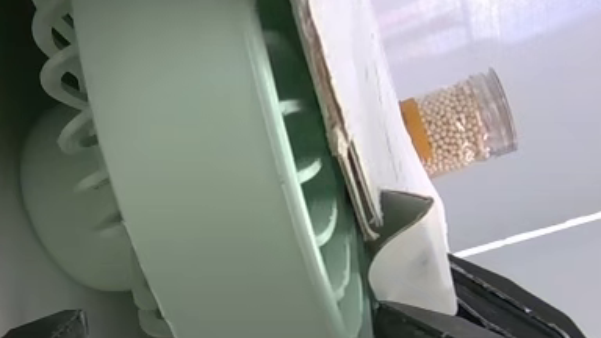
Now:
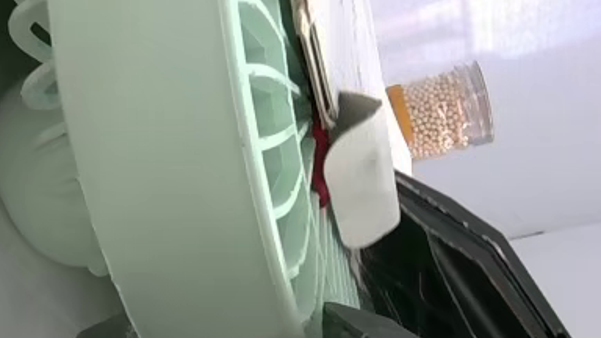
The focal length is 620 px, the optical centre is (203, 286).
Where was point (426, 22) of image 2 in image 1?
[424, 14]
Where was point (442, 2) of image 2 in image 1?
out of view
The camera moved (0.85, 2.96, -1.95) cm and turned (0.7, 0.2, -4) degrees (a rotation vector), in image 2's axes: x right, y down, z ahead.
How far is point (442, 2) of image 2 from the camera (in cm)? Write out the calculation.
Same point in image 1: out of view, so can't triangulate
Depth ≈ 74.9 cm
